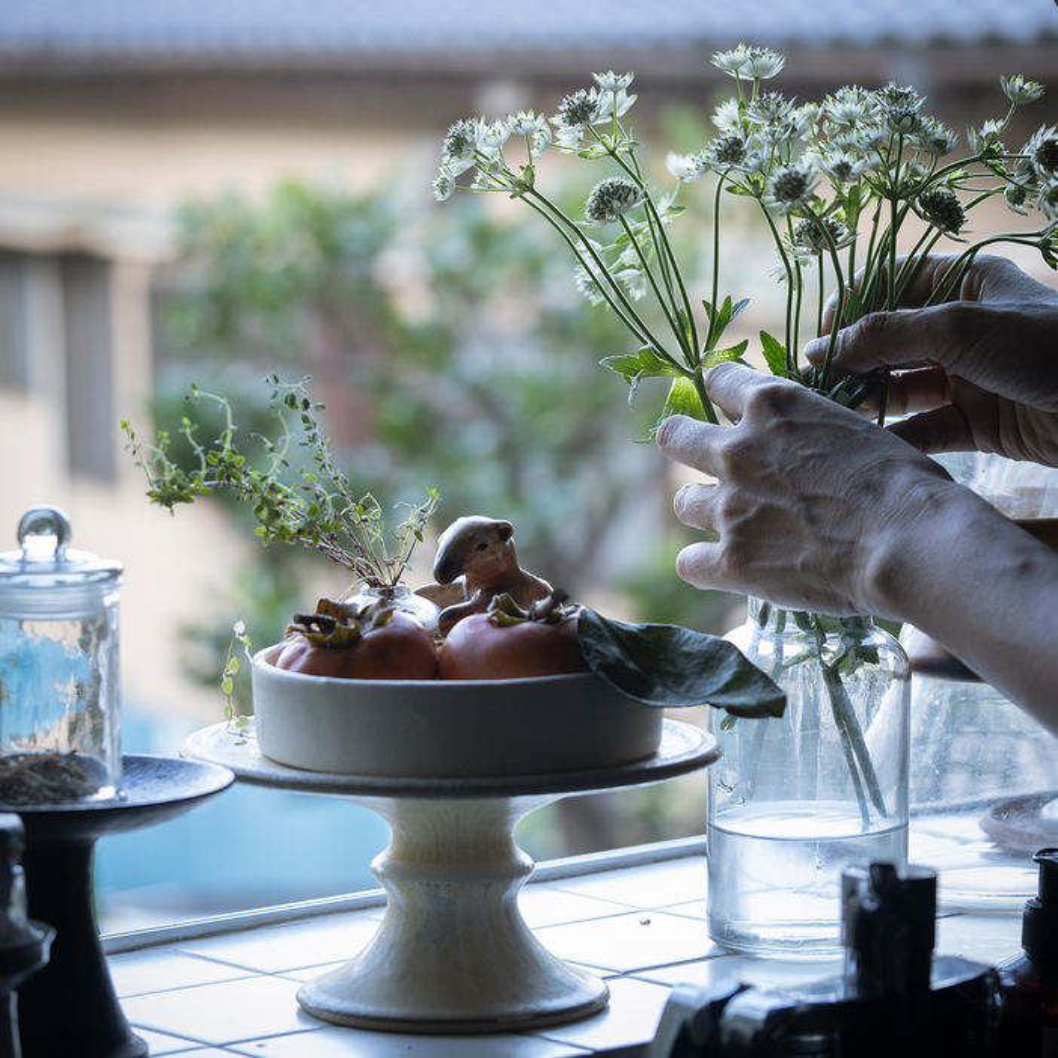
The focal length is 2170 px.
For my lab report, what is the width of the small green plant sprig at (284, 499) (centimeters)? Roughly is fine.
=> 14 centimeters
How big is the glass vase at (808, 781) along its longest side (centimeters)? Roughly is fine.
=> 18 centimeters
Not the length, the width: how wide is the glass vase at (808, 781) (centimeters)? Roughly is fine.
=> 10 centimeters
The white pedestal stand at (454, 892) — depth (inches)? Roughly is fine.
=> 40 inches
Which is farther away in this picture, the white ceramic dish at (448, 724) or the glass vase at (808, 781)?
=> the glass vase
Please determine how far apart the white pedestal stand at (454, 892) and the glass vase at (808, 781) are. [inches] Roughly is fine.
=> 8 inches
